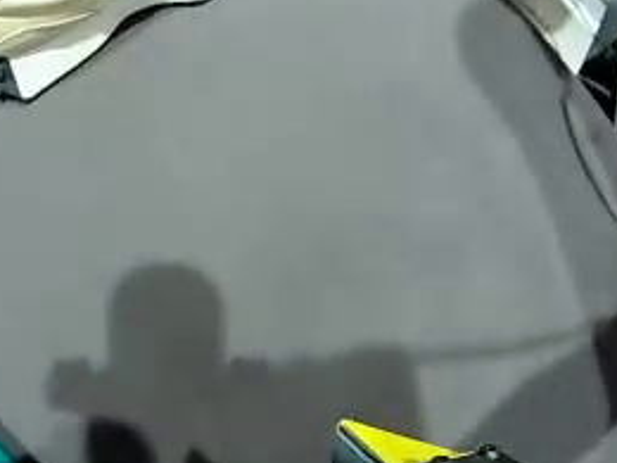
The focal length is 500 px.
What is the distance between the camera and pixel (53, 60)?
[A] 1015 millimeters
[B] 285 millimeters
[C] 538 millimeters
[B] 285 millimeters

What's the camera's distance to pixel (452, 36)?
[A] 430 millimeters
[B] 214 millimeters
[A] 430 millimeters

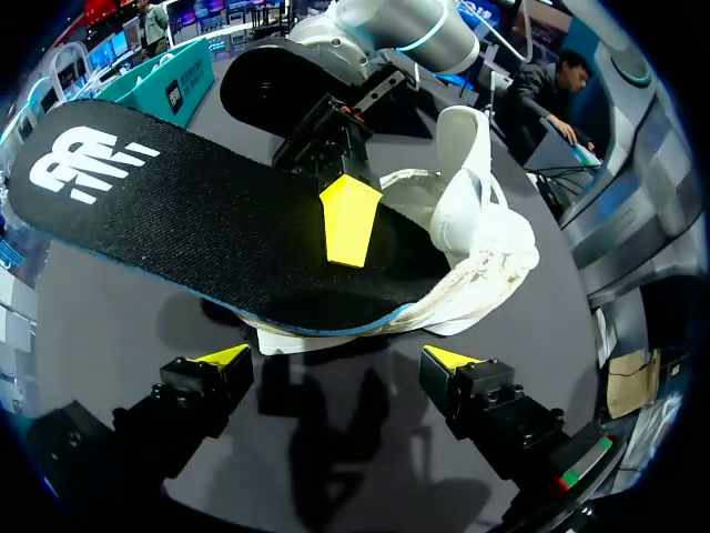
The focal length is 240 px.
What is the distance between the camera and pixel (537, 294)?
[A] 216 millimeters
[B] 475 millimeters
[A] 216 millimeters

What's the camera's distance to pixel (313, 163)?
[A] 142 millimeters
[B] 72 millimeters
[A] 142 millimeters

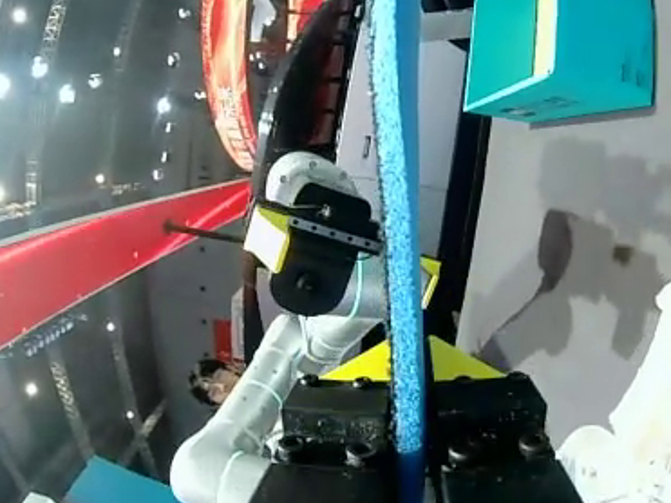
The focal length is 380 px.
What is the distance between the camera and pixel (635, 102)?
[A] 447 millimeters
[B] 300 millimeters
[B] 300 millimeters

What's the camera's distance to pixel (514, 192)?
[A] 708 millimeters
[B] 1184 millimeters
[A] 708 millimeters

